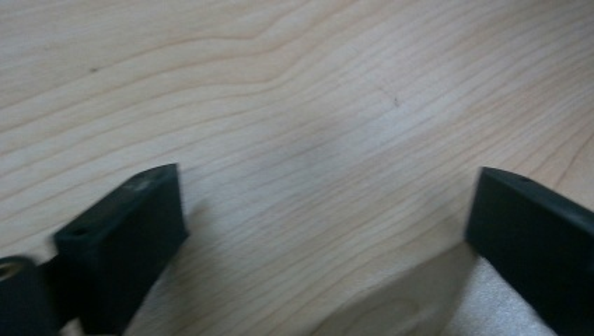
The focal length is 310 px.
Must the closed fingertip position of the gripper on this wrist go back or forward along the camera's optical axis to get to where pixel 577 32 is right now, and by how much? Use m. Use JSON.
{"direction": "forward", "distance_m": 0.021}

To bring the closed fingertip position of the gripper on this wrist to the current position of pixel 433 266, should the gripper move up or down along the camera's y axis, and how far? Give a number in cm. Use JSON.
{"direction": "down", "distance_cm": 2.3}

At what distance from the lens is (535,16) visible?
140mm

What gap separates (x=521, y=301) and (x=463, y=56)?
3.78 inches

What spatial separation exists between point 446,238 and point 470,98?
5.9 cm

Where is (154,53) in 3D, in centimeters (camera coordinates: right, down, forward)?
(-6.0, -4.9, 12.8)

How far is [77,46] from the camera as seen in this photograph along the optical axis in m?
0.130

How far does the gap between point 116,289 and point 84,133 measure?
76mm

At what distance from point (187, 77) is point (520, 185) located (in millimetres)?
118

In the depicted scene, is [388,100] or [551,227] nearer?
[551,227]

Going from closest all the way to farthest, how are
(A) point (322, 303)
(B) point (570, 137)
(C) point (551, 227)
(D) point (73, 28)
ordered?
(C) point (551, 227)
(A) point (322, 303)
(B) point (570, 137)
(D) point (73, 28)

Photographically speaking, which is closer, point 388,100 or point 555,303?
point 555,303

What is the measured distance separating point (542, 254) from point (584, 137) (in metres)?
0.078

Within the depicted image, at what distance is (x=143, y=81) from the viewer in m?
0.122

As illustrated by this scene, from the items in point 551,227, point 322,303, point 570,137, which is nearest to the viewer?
point 551,227

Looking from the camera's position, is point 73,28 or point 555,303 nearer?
point 555,303

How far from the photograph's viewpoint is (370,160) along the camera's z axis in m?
0.108

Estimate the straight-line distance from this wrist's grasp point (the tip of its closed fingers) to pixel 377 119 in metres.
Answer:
0.033

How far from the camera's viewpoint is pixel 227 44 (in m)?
0.131

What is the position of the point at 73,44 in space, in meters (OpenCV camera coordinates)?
(-0.097, -0.054, 0.130)

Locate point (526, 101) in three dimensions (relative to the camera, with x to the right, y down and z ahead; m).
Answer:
(0.091, -0.027, 0.120)

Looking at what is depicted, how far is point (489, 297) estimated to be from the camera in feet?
0.295

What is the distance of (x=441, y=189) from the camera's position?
104 millimetres

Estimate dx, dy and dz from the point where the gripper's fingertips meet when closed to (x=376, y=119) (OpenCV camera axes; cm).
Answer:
(2.0, -2.6, 0.2)

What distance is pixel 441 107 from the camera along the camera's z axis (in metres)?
0.118

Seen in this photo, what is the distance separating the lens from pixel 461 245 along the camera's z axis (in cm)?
9.6

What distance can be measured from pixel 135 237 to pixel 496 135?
12.3 cm
